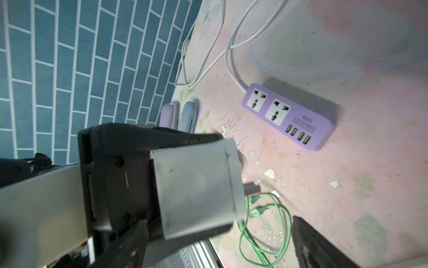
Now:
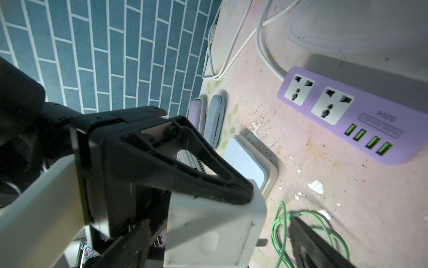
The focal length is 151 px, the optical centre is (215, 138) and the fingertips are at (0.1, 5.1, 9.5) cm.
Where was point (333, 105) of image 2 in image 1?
[278, 112]
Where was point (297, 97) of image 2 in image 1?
[256, 105]
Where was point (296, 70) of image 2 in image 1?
[255, 85]
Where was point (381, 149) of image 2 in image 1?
[305, 140]
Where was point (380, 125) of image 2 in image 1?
[304, 125]
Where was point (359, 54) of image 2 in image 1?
[294, 78]
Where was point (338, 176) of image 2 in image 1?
[283, 164]
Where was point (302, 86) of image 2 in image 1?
[259, 97]
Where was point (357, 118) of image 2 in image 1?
[292, 120]
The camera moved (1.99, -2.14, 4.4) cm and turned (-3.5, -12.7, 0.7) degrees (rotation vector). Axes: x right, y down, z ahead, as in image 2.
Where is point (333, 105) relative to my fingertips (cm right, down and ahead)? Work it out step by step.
In image 1: (278, 112)
Lens distortion: small
With the camera's turn undone = (278, 112) rotated by (3.5, 12.7, -0.7) degrees = (323, 97)
Shift in x = 323 - 333 = -10 px
Pixels from centre = 323 - 215 = 108 px
Depth = (focal length * move right - pixels from centre * move ahead) / shift = (151 * 1.99 - 108 * 4.4) / (-10) = (300.49 - 475.2) / (-10) = -174.71 / (-10) = 17.5 cm
Right of the camera: about 13.7 cm
Down from the camera: about -3.6 cm
Offset = (right, down, depth) - fingertips = (13.7, -3.6, 17.5) - (0.1, 5.1, 9.5) = (13.6, -8.7, 8.0) cm
Would closing now pinch that exact spot? no
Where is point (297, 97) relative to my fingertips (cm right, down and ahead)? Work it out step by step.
In image 1: (256, 105)
Lens distortion: small
With the camera's turn undone = (256, 105) rotated by (3.5, 12.7, -0.7) degrees = (295, 91)
Shift in y = 91 - 97 = -6 px, too small to triangulate
Estimated depth: about 21.5 cm
Right of the camera: about 11.7 cm
Down from the camera: about -5.5 cm
Offset = (right, down, depth) - fingertips = (11.7, -5.5, 21.5) - (0.1, 5.1, 9.5) = (11.6, -10.6, 12.0) cm
Would closing now pinch that exact spot? no
